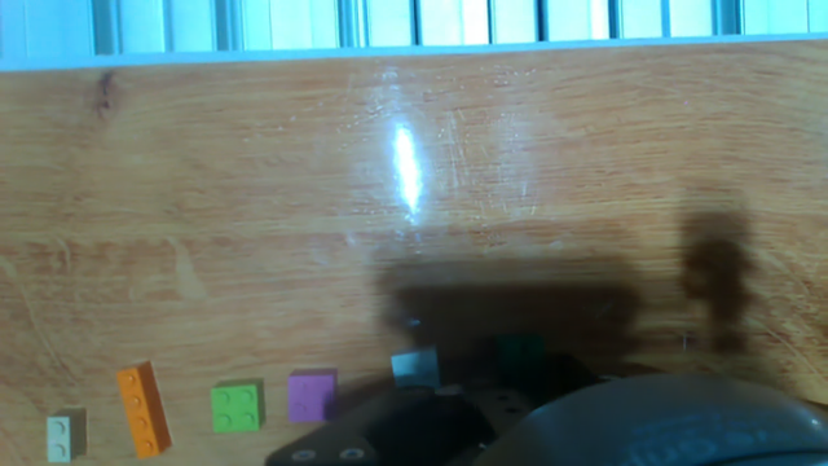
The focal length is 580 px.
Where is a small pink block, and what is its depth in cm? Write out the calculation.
Pixel: (312, 383)
Endpoints: (312, 369), (312, 421)
Size in pixels = 421 - 369 = 52 px
True size ~ 1.8 cm
Depth = focal length * true size / size in pixels = 580 * 1.8 / 52 = 20.1 cm
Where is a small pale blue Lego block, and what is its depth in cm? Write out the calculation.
Pixel: (415, 366)
Endpoints: (394, 372), (437, 367)
Size in pixels = sqrt((437 - 394)**2 + (372 - 367)**2) = 43 px
True size ~ 1.5 cm
Depth = focal length * true size / size in pixels = 580 * 1.5 / 43 = 20.2 cm
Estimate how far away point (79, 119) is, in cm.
21.3
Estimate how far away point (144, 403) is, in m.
0.207
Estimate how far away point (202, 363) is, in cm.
21.5
